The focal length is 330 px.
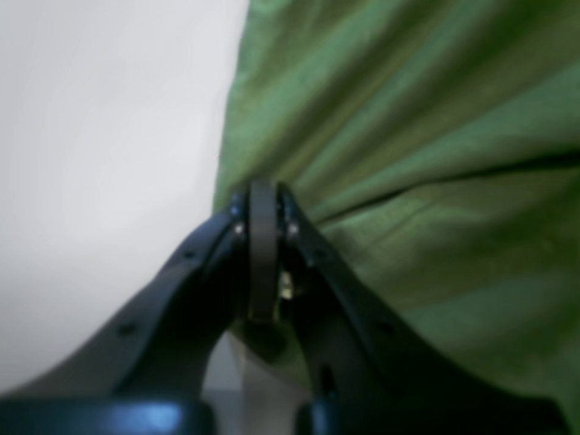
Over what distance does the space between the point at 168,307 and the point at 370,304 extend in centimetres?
4.2

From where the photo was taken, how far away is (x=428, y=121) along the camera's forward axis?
0.141 meters

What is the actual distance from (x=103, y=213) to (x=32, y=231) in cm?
3.0

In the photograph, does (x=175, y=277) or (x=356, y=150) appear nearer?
(x=175, y=277)

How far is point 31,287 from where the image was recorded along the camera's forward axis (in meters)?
0.126

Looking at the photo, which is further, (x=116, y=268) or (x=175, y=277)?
(x=116, y=268)

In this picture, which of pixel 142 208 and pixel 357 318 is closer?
pixel 357 318

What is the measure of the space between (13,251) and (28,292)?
0.019 metres

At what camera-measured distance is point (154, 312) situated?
6.3cm

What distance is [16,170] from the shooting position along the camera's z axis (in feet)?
0.429

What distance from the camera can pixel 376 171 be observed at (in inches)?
5.43

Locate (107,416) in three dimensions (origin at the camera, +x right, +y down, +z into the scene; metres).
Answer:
(-0.021, 0.023, 0.036)

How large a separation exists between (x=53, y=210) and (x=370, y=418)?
14.6 cm

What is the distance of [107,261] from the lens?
0.131 metres

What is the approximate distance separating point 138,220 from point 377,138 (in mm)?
106

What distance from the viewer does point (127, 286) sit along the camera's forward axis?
0.430 feet

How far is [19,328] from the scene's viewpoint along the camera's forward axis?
0.408ft

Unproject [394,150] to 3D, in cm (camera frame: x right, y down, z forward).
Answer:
(4.2, -2.8, 13.9)

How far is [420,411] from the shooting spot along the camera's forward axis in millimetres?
41

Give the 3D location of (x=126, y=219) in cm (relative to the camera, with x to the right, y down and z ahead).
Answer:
(-7.0, 0.1, 13.5)
